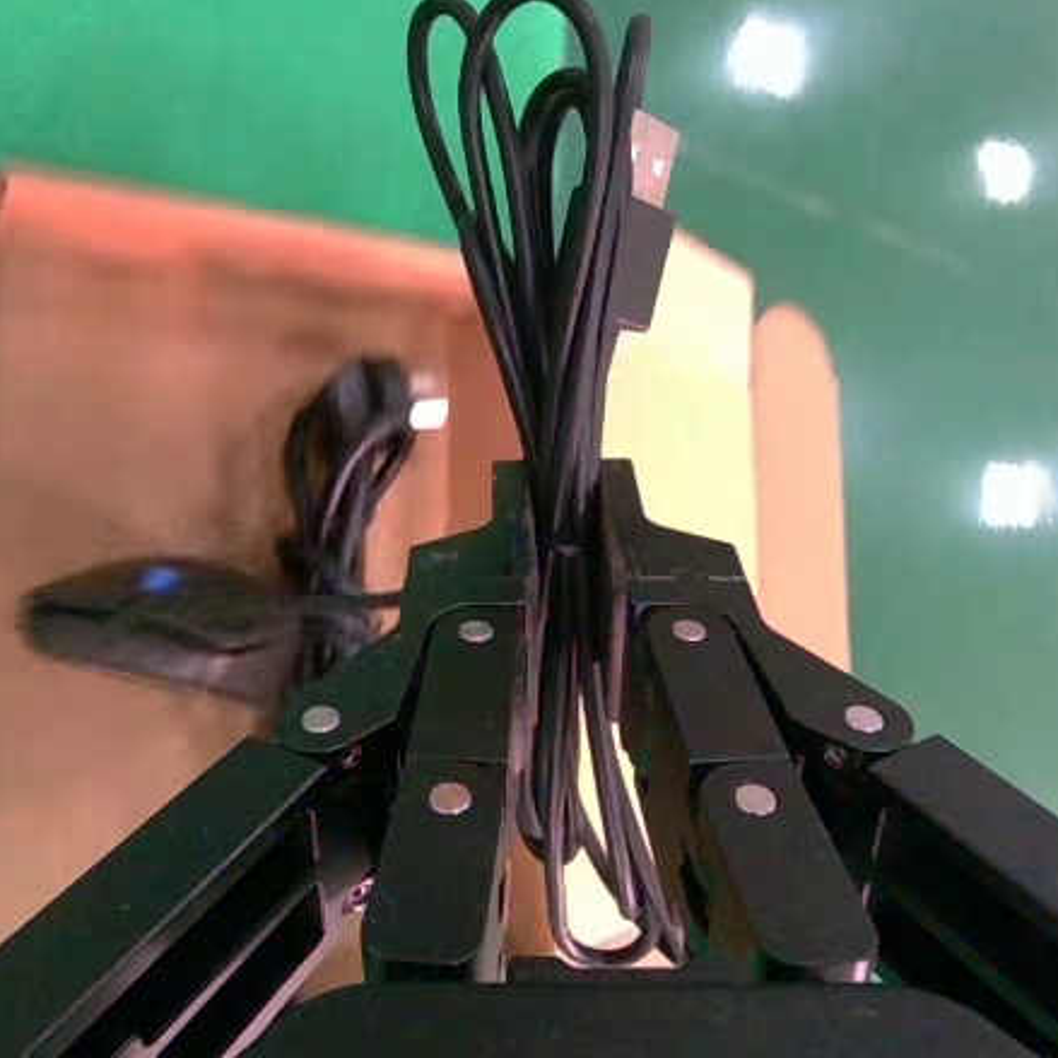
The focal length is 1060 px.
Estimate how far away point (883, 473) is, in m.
0.557
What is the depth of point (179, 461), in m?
0.339
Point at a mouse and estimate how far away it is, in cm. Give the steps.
Location: (167, 618)
Edges: (39, 588), (297, 648)
Size in the image = sqrt((297 - 39)**2 + (648 - 588)**2) = 265 px
Actual size ~ 8.0 cm
Distance = focal length * actual size / size in the image = 1060 * 8.0 / 265 = 32.0 cm
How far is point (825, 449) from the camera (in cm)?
53.2
